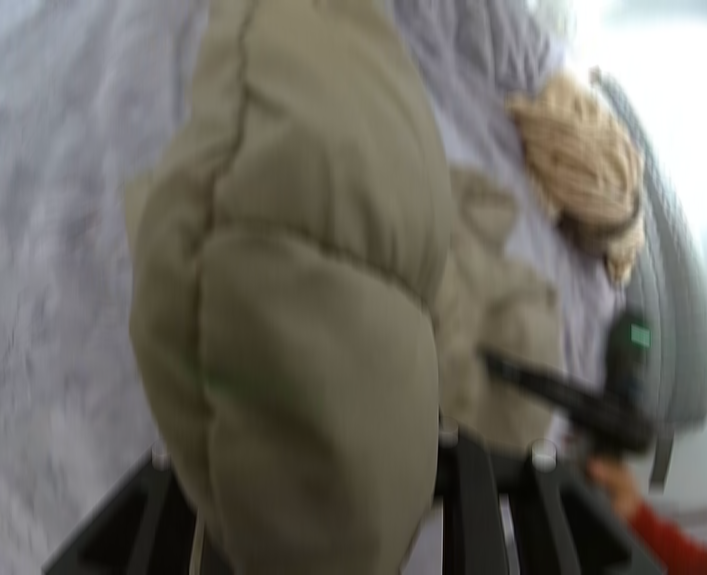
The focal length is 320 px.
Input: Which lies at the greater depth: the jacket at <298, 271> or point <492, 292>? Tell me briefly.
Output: Looks like point <492, 292>.
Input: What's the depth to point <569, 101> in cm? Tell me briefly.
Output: Close to 54.4 centimeters.
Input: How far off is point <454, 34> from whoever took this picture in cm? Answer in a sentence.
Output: It's 50.1 centimeters away.
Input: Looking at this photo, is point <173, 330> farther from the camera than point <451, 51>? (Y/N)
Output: N
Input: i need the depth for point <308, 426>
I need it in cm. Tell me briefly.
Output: 4.9 centimeters or so.
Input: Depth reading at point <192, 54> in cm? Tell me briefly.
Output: 18.9 centimeters, roughly.
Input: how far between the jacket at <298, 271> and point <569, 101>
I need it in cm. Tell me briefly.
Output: ~84.1 centimeters
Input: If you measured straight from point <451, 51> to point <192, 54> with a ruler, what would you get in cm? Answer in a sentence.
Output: That's roughly 51.0 centimeters.
